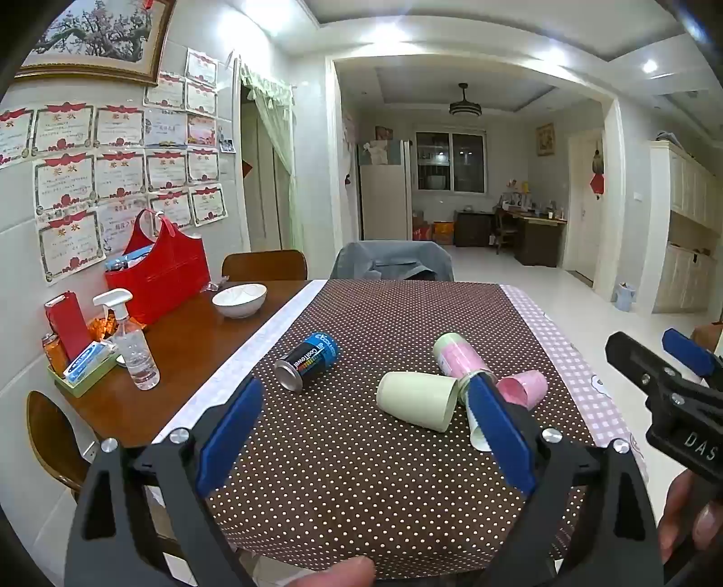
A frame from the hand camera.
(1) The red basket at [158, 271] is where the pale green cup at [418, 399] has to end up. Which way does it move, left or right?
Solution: left
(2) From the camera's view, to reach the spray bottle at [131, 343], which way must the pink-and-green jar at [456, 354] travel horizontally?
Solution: left
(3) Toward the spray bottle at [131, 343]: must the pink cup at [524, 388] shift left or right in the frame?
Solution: left
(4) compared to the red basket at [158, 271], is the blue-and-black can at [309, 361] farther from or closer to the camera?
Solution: closer
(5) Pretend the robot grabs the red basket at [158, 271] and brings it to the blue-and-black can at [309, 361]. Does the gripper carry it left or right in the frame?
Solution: right
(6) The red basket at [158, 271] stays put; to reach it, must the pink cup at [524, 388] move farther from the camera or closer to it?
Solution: farther
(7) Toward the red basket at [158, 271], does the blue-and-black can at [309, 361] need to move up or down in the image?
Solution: up
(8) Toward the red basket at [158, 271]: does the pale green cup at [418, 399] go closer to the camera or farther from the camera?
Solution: farther
